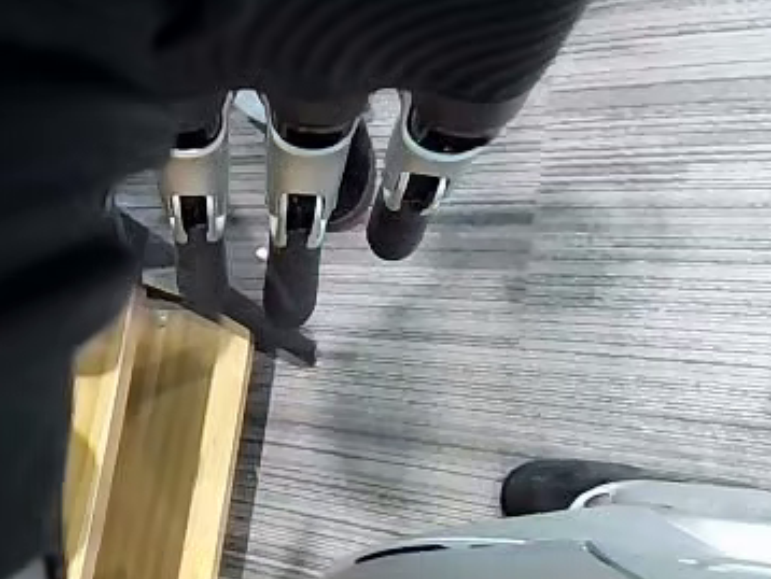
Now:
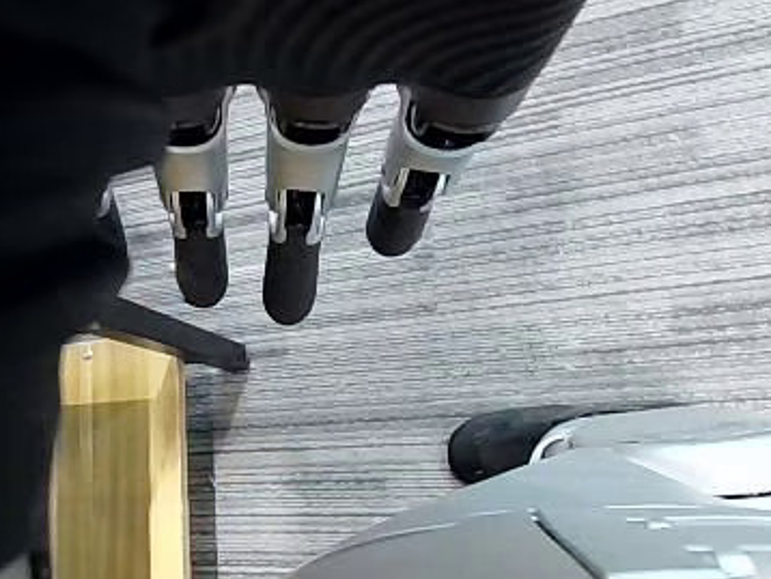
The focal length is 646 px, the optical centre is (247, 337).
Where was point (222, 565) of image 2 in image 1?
[251, 554]
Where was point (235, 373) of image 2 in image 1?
[300, 368]
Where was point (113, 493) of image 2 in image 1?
[162, 462]
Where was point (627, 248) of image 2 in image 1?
[733, 319]
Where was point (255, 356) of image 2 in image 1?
[323, 355]
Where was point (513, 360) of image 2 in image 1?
[588, 410]
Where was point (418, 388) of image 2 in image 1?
[483, 420]
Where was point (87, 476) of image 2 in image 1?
[141, 440]
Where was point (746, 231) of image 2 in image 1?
out of view
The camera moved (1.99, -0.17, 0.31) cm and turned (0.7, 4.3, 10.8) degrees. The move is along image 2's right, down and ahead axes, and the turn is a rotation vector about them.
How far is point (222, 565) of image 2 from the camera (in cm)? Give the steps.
Same point in image 1: (251, 554)
Lens distortion: small
Without the rotation = (251, 554) rotated by (-0.7, -4.3, -10.8) degrees = (244, 563)
Parallax in x = 244 - 222 = 22 px
Pixels from centre = 244 - 247 = -3 px
Depth = (focal length * move right - pixels from centre * move ahead) / parallax = (646 * 1.99 - (-3) * 0.31) / 22 = (1285.54 - (-0.93)) / 22 = 1286.47 / 22 = 58.5 cm
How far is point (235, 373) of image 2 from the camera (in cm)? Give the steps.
Same point in image 1: (300, 368)
Lens distortion: small
Without the rotation = (300, 368) rotated by (-0.7, -4.3, -10.8) degrees = (257, 370)
Parallax in x = 257 - 235 = 22 px
Pixels from centre = 257 - 247 = 10 px
Depth = (focal length * move right - pixels from centre * move ahead) / parallax = (646 * 1.99 - 10 * 0.31) / 22 = (1285.54 - 3.1) / 22 = 1282.44 / 22 = 58.3 cm
